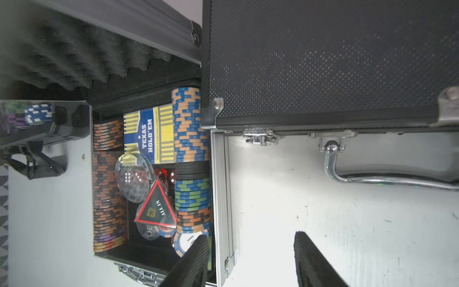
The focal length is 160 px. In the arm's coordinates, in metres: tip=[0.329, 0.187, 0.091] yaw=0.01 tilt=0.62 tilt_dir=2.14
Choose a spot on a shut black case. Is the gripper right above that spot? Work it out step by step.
Shut black case: at (323, 62)
Going straight down, the gripper lands at: (266, 203)
Offset right in the picture ≈ 0.046 m
Offset up in the picture ≈ 0.101 m
Picture right, in the arm's axes = (cos(yaw), sin(yaw)) = (cos(0.01), sin(0.01)) = (1.000, 0.010)
Picture up, in the arm's axes = (-sin(yaw), cos(yaw)) = (-0.010, 1.000)
Move = offset right × picture right + offset up × picture up = 0.046 × (1.000, 0.010) + 0.101 × (-0.010, 1.000) = (0.045, 0.101) m
New position = tip + move = (0.329, 0.187) + (0.045, 0.101) = (0.374, 0.288) m
Distance to move = √(0.045² + 0.101²) = 0.111 m
Lined up (within 0.02 m)? 0.111 ≥ 0.02, so no
